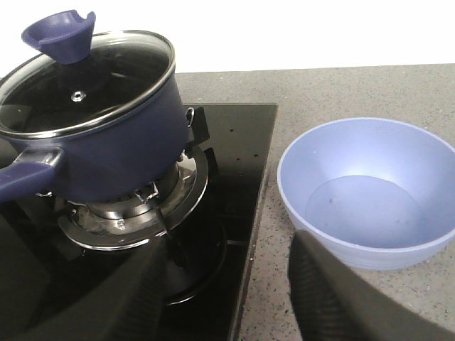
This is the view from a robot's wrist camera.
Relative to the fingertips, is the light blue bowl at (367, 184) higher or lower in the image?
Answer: Higher.
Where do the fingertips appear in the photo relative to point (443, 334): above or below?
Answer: Above.
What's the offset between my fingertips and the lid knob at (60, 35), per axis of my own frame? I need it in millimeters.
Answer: Left: 129 mm, then up: 68 mm, then forward: 192 mm.
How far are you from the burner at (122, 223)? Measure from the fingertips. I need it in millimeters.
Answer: 272 mm.
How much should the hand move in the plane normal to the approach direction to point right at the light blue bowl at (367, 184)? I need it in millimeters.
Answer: Right: 140 mm, then down: 73 mm.
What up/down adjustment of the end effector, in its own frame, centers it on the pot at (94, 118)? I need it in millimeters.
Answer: Up: 10 mm.
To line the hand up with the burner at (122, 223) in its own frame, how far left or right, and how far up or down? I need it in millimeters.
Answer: Left: 109 mm, then down: 115 mm.
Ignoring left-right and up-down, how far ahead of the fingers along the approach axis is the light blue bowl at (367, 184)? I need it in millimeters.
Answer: 221 mm.
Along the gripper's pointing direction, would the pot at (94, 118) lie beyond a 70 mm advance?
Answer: Yep.
